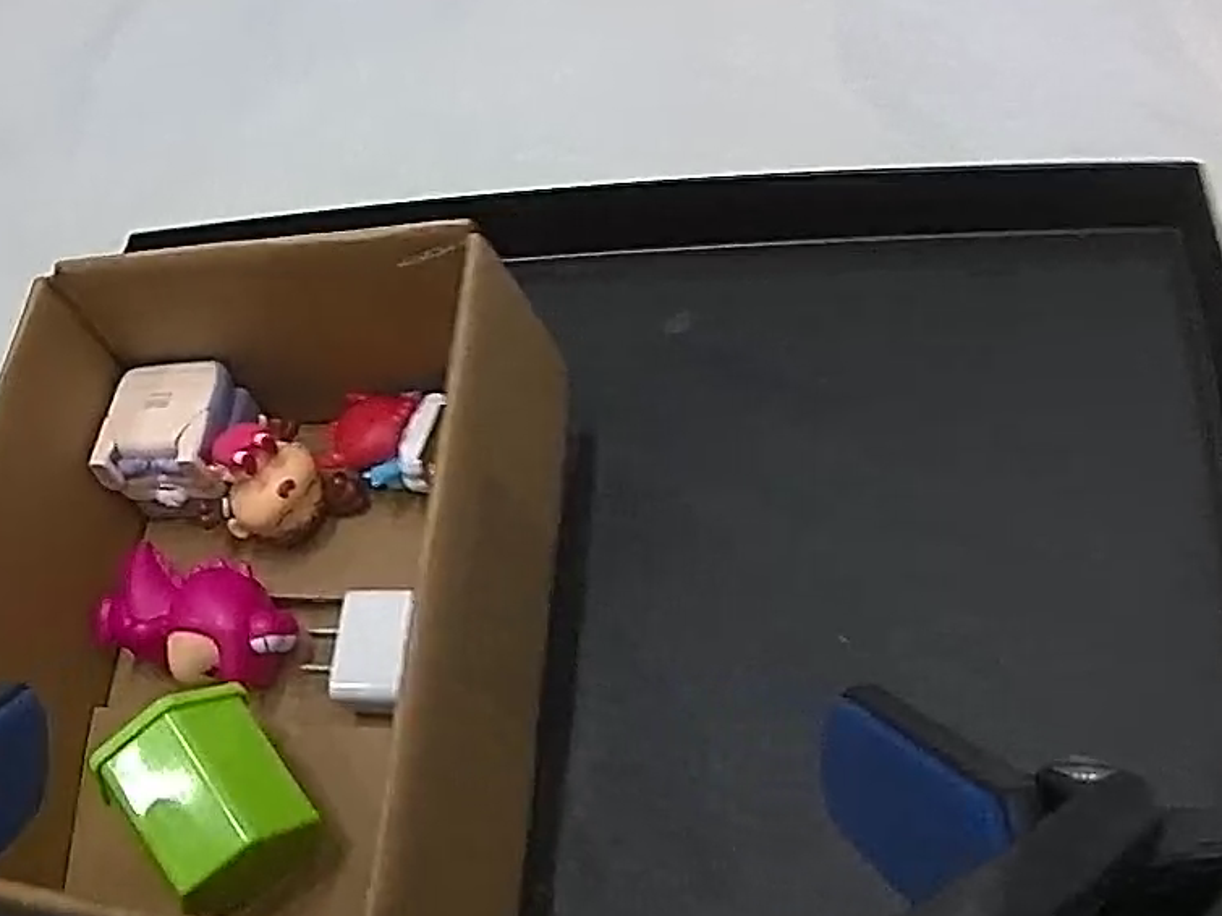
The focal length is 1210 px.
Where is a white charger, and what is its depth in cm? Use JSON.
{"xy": [364, 675], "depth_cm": 35.8}
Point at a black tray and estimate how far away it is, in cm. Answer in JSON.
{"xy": [931, 434], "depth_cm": 37.0}
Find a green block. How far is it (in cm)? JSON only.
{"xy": [203, 785], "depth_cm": 31.7}
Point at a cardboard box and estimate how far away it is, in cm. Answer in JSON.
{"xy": [418, 792], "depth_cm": 26.4}
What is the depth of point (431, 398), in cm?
39.5
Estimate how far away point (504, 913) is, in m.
0.296
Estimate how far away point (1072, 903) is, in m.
0.070
